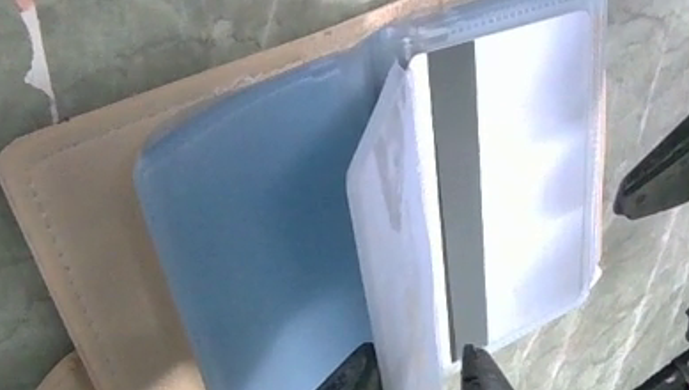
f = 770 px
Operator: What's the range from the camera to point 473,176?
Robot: About 19.4 cm.
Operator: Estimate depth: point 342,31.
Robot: About 16.8 cm.
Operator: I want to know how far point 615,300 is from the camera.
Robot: About 28.2 cm.
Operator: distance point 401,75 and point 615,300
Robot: About 15.9 cm.
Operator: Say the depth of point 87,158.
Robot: About 14.3 cm.
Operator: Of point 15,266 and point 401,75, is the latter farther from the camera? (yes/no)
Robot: Yes.
